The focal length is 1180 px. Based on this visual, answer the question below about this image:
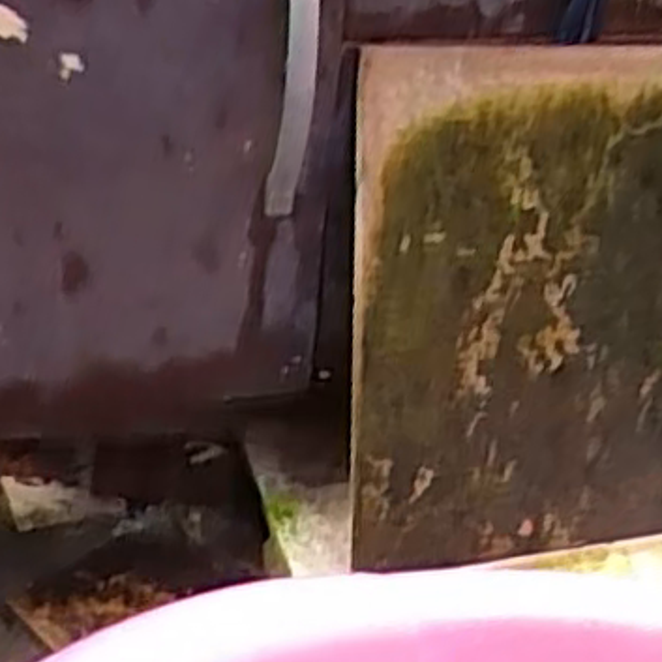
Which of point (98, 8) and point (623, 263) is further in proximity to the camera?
point (623, 263)

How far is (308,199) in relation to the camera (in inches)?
24.27

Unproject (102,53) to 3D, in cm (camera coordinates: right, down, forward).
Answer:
(-10.5, -12.7, 54.4)

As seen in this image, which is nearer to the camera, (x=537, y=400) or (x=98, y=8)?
(x=98, y=8)

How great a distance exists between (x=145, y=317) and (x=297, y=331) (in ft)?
0.291

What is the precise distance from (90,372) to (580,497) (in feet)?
1.004

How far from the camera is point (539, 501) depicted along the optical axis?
70.9 centimetres

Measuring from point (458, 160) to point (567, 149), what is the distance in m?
0.070

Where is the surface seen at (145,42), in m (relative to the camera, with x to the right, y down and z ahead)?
(-0.086, -0.133, 0.548)

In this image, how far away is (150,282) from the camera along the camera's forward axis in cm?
59.2

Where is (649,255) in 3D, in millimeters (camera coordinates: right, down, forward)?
(190, -45, 704)

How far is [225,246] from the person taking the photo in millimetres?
608

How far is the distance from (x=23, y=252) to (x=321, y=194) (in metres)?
0.154

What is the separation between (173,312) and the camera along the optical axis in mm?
610

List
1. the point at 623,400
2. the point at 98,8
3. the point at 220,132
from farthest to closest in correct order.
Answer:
the point at 623,400 → the point at 220,132 → the point at 98,8

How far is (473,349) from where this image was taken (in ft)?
2.161

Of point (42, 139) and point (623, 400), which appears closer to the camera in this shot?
point (42, 139)

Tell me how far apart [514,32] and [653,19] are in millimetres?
93

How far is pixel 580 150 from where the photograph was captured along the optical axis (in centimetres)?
66.4

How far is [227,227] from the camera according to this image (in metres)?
0.607

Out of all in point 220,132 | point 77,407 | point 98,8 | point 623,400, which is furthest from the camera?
point 623,400

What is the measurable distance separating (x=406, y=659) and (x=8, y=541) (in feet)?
1.322

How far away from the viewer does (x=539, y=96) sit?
0.641m
